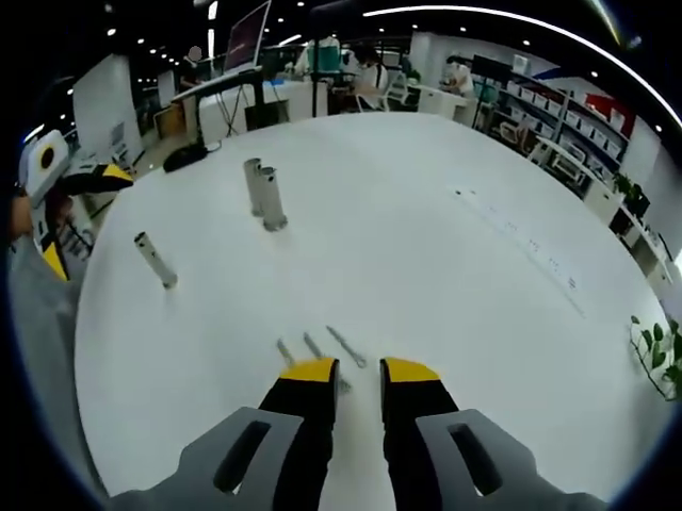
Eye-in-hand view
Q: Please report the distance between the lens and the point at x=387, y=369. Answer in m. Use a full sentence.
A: The estimated depth of the point at x=387, y=369 from the camera is 0.094m.
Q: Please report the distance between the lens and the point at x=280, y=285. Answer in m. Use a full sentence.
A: The estimated depth of the point at x=280, y=285 from the camera is 0.181m.
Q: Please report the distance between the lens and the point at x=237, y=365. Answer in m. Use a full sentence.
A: The estimated depth of the point at x=237, y=365 from the camera is 0.133m.
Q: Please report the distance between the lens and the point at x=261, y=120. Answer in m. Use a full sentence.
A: The estimated depth of the point at x=261, y=120 from the camera is 0.692m.
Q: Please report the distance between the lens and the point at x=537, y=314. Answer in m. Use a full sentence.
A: The estimated depth of the point at x=537, y=314 from the camera is 0.170m.
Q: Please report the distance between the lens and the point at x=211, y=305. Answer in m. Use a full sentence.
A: The estimated depth of the point at x=211, y=305 from the camera is 0.162m.
